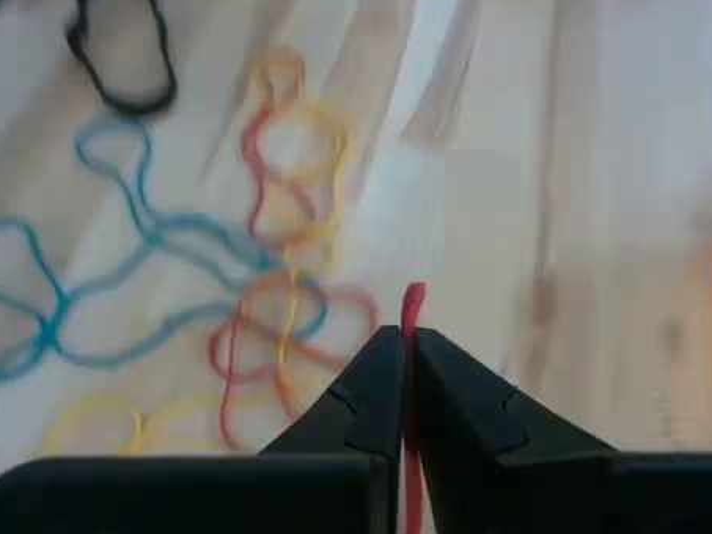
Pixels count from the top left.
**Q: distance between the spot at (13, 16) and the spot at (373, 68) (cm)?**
approx. 24.3 centimetres

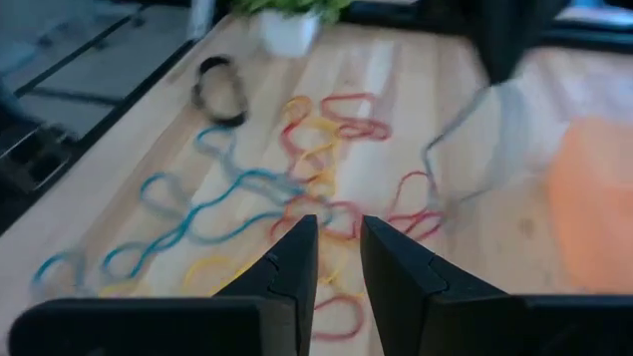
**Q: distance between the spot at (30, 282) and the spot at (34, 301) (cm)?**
approx. 1.9 centimetres

